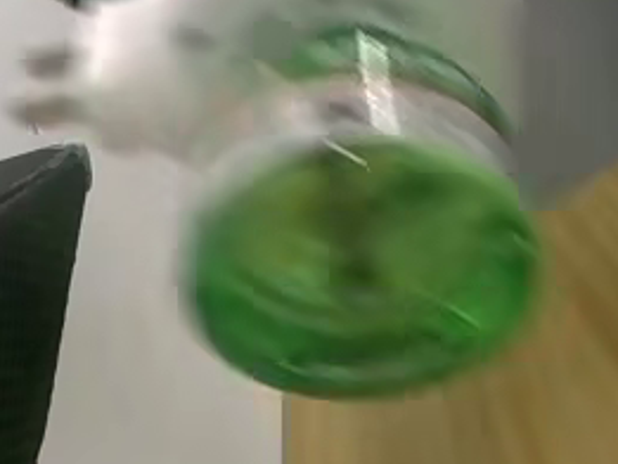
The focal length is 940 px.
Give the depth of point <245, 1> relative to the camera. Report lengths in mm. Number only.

136

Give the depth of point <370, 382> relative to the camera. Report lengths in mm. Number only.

126

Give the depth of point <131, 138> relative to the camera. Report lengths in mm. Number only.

152

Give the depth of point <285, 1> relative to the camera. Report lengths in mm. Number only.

136

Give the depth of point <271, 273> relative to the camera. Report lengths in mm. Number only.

120

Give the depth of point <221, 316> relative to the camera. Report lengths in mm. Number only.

121

